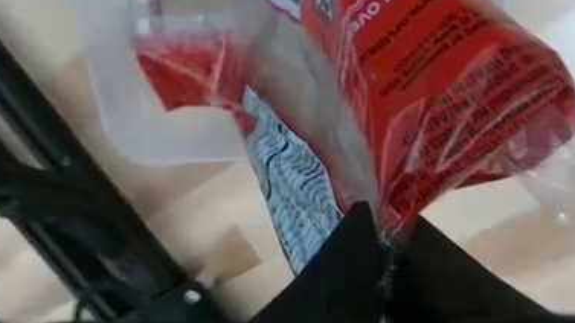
What is the range offset of the popcorn bag near (x=435, y=63) behind the spot at pixel (x=304, y=296)?
Answer: 2.5 cm
Which is farther out, the spot at pixel (x=411, y=229) or the spot at pixel (x=205, y=319)?
Answer: the spot at pixel (x=205, y=319)
Can you tell me whether the spot at pixel (x=398, y=249) or the spot at pixel (x=481, y=238) is closer to the camera?
Answer: the spot at pixel (x=398, y=249)
Between the popcorn bag near (x=435, y=63) and the spot at pixel (x=398, y=249), what's the distance?
Answer: 3.5 cm
